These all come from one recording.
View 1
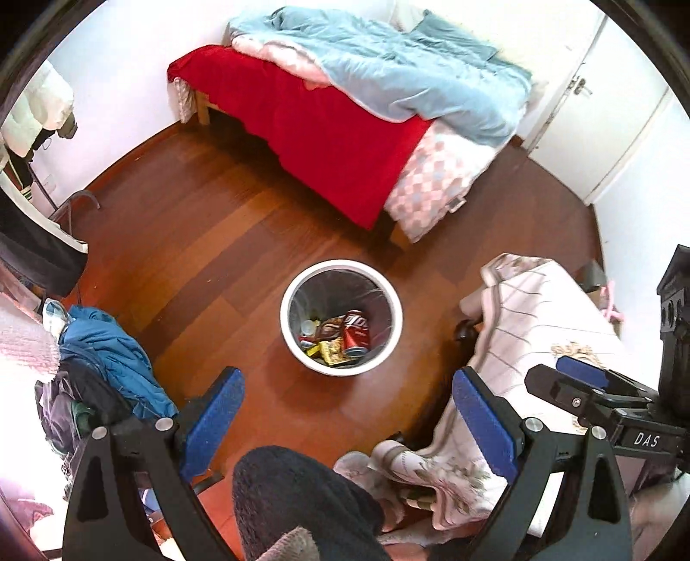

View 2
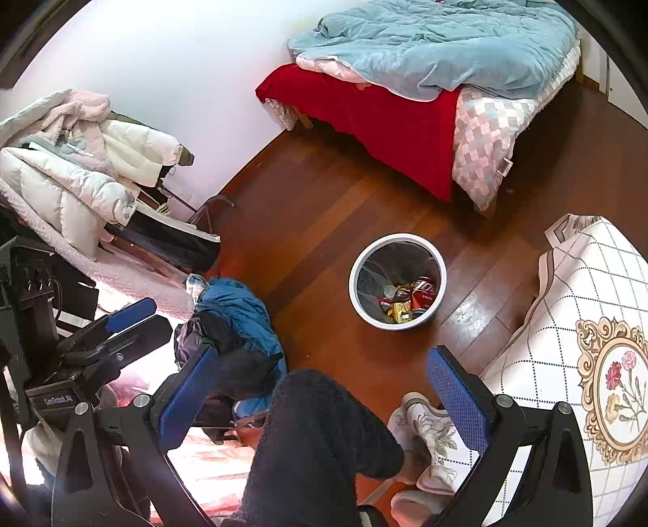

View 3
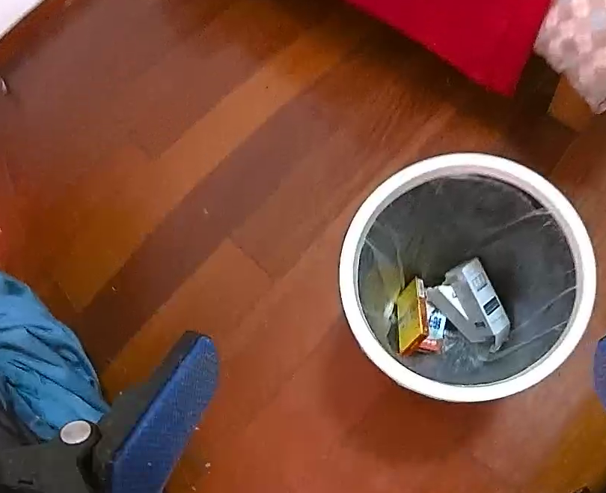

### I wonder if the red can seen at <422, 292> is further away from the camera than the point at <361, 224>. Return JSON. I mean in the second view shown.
{"answer": false}

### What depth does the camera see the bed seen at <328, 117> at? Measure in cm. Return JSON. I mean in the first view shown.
{"answer_cm": 65}

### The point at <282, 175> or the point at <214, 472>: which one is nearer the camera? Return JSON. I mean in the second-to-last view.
{"answer": "point at <214, 472>"}

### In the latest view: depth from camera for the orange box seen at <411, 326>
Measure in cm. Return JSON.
{"answer_cm": 57}

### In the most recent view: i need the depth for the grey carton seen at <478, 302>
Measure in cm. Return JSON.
{"answer_cm": 54}

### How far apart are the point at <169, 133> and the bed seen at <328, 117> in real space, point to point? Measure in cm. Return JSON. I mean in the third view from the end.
{"answer_cm": 112}

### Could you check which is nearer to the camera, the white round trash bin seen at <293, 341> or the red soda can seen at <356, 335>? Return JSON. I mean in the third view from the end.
{"answer": "white round trash bin"}

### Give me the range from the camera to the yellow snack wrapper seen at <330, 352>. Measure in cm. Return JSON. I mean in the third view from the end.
{"answer_cm": 63}

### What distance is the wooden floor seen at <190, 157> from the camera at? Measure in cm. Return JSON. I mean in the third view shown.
{"answer_cm": 83}

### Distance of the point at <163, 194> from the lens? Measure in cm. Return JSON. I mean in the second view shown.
{"answer_cm": 93}

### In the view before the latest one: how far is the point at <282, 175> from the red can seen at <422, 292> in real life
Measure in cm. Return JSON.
{"answer_cm": 113}

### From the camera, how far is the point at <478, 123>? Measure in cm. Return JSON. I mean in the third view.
{"answer_cm": 75}

